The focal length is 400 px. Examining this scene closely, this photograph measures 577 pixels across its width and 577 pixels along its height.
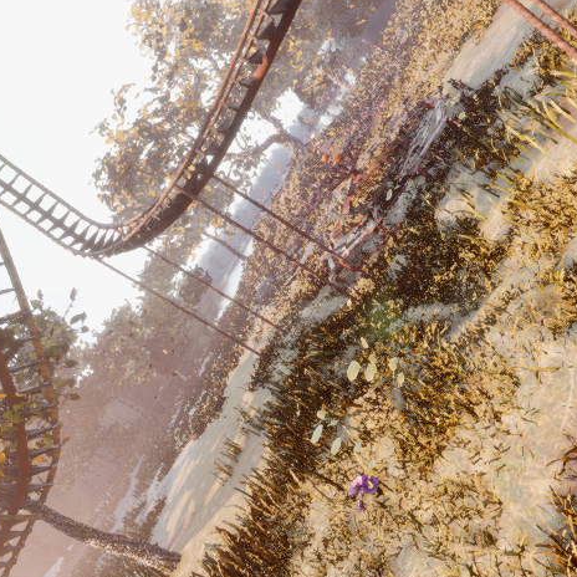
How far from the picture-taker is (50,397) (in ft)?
47.2

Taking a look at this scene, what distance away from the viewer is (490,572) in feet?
16.6

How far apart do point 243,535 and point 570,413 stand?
32.8 feet

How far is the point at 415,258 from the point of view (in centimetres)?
1629

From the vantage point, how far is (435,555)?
6054 mm

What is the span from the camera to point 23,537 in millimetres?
16207

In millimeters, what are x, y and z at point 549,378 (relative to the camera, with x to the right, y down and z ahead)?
(3865, 1370, 6166)

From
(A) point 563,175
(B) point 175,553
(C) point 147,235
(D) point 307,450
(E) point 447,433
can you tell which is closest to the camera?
(E) point 447,433

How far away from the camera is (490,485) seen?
5.95m

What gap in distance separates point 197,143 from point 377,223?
9.98 metres

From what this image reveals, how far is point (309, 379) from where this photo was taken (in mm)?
16112

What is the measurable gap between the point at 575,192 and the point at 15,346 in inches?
666

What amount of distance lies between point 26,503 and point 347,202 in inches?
918

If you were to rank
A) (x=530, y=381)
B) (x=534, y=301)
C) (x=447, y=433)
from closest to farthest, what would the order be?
(x=530, y=381) → (x=447, y=433) → (x=534, y=301)

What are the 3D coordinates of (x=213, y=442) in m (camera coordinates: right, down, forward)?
(-5.00, 10.15, 25.38)

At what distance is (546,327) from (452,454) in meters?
2.73

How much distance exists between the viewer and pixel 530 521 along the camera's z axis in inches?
204

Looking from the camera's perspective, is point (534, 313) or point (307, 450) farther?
point (307, 450)

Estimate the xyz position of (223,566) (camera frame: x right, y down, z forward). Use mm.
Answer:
(-1838, 7759, 10604)

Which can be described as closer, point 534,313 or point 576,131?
point 534,313

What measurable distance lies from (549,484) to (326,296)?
1829cm

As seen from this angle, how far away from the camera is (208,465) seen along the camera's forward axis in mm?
23152

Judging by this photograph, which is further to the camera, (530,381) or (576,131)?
(576,131)
